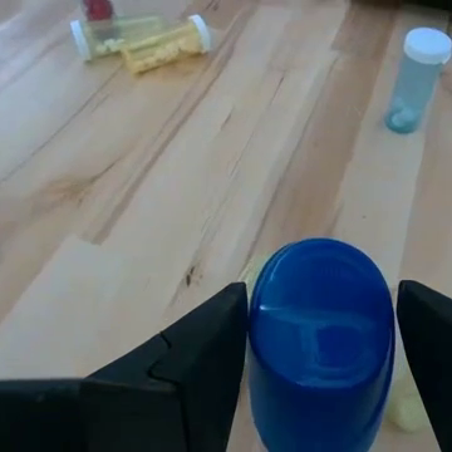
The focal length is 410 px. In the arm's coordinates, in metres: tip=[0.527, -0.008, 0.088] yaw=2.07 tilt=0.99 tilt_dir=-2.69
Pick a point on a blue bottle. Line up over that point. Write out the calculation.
Blue bottle: pixel (320, 329)
Where the gripper would land: (323, 300)
Gap right in the picture ≈ -0.002 m
Gap up in the picture ≈ -0.010 m
Picture right, in the arm's axes = (cos(yaw), sin(yaw)) = (cos(2.07), sin(2.07)) = (-0.479, 0.878)
Picture up, in the arm's axes = (-sin(yaw), cos(yaw)) = (-0.878, -0.479)
Move = gap right · picture right + gap up · picture up = -0.002 · (-0.479, 0.878) + (-0.010) · (-0.878, -0.479) = (0.010, 0.003) m
Target = tip + move = (0.527, -0.008) + (0.010, 0.003) = (0.537, -0.005) m
Length of the move = √(0.010² + 0.003²) = 0.010 m
Lined up before the move (within 0.02 m)? 0.010 < 0.02, so yes
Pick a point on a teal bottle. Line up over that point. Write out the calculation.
Teal bottle: pixel (413, 82)
Where the gripper would land: (323, 300)
Gap right in the picture ≈ 0.070 m
Gap up in the picture ≈ 0.169 m
Picture right, in the arm's axes = (cos(yaw), sin(yaw)) = (cos(2.07), sin(2.07)) = (-0.479, 0.878)
Picture up, in the arm's axes = (-sin(yaw), cos(yaw)) = (-0.878, -0.479)
Move = gap right · picture right + gap up · picture up = 0.070 · (-0.479, 0.878) + 0.169 · (-0.878, -0.479) = (-0.182, -0.019) m
Target = tip + move = (0.527, -0.008) + (-0.182, -0.019) = (0.345, -0.027) m
Length of the move = √((-0.182)² + (-0.019)²) = 0.183 m
Lined up before the move (within 0.02 m)? 0.183 ≥ 0.02, so no
